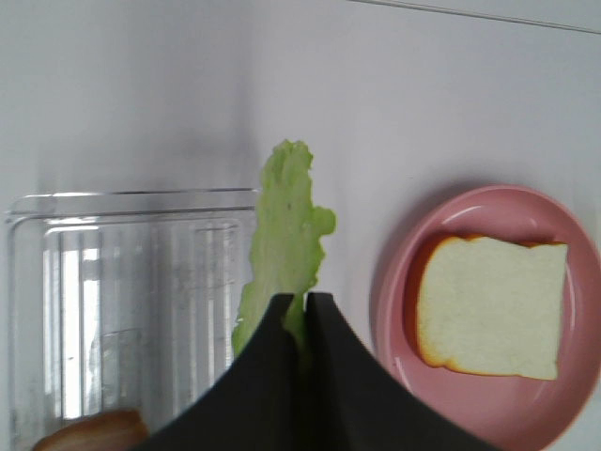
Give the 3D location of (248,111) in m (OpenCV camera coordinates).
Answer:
(-0.035, -0.064, 0.318)

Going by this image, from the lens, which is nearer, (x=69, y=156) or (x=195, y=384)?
(x=69, y=156)

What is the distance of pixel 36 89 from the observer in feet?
0.910

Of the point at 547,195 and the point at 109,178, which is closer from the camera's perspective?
the point at 109,178

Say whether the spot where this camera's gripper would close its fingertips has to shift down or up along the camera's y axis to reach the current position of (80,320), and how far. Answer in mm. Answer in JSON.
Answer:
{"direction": "down", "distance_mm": 39}

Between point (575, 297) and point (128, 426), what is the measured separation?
0.357 m

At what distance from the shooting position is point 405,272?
0.340 m

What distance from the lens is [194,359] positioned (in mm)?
304

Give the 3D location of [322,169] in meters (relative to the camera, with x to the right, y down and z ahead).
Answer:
(0.017, -0.025, 0.335)

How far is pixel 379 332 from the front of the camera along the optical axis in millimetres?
329

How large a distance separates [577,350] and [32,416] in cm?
40.3

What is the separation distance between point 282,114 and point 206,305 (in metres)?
0.141

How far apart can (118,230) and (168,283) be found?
4.6 cm

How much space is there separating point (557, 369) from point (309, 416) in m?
0.370

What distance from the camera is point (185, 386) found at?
30.2cm

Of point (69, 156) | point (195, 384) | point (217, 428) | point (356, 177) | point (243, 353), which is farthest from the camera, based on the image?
point (356, 177)

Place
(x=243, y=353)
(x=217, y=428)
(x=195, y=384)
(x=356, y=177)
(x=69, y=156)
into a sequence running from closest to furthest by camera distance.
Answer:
(x=217, y=428) < (x=243, y=353) < (x=69, y=156) < (x=195, y=384) < (x=356, y=177)

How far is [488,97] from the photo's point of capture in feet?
1.251

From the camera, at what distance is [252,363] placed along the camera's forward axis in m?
0.084

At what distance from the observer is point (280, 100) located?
1.068 ft

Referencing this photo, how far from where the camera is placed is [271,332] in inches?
3.74

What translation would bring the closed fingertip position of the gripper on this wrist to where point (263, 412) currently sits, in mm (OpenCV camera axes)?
(-5, -1, -52)

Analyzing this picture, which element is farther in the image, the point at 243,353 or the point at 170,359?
the point at 170,359

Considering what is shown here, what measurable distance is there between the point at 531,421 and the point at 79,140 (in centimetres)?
39.3

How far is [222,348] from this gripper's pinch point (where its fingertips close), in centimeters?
20.6

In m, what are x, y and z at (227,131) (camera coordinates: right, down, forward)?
(-0.048, -0.050, 0.314)

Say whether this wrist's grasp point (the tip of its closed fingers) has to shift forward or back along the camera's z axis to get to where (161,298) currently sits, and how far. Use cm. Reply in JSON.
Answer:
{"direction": "forward", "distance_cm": 17.7}
